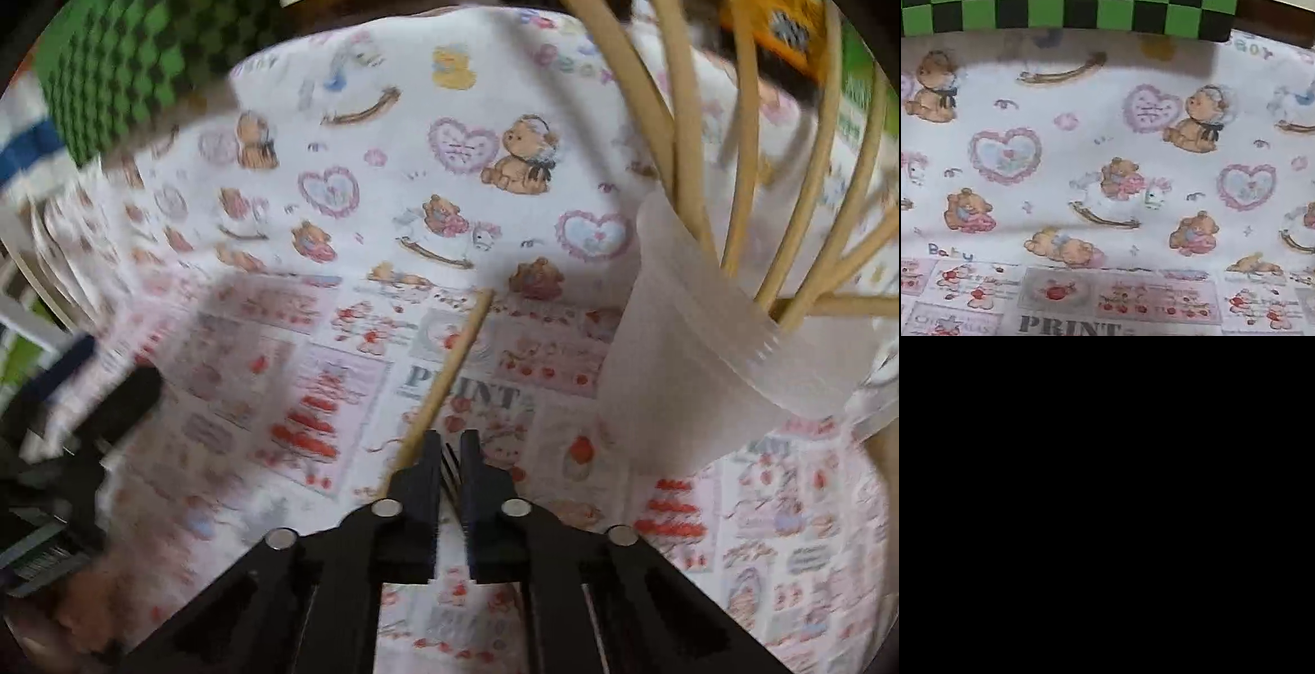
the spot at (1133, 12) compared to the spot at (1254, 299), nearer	spot at (1133, 12)
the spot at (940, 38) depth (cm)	15.7
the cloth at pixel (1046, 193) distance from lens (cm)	20.1
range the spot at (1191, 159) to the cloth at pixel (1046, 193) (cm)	8.0
